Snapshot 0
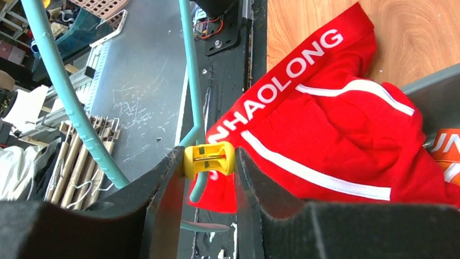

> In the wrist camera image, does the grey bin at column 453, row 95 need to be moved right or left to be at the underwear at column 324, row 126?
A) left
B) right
A
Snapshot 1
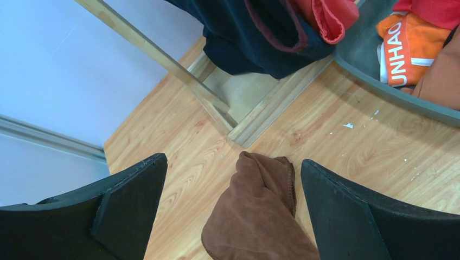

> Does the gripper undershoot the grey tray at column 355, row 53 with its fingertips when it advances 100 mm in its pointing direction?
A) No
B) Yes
B
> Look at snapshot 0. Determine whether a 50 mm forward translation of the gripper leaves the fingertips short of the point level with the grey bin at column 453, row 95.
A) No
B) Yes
B
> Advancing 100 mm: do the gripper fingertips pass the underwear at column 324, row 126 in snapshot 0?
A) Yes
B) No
A
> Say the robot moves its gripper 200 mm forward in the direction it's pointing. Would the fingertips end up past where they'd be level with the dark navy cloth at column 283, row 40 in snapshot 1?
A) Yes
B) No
A
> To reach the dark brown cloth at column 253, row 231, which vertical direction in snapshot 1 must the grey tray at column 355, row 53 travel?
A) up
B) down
B
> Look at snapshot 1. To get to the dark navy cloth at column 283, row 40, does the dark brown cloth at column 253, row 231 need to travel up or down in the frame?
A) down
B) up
B
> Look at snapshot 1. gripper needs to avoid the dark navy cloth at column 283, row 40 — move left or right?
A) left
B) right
A
